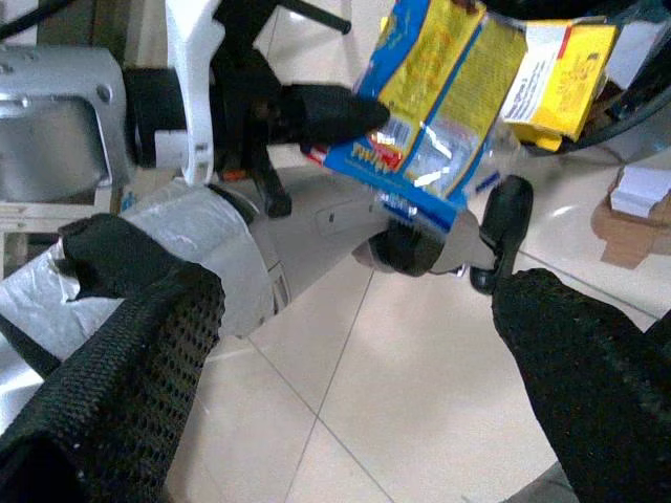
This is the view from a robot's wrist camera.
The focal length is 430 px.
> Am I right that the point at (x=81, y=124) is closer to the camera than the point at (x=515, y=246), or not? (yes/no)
yes
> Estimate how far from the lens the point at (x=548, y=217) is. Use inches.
24 inches
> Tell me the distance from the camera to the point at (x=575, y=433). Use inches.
3 inches
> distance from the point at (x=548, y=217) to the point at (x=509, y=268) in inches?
4 inches
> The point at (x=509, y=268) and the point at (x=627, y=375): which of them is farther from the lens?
the point at (x=509, y=268)
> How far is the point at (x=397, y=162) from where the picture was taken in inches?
10 inches
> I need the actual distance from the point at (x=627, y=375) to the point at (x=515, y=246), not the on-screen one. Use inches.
24 inches
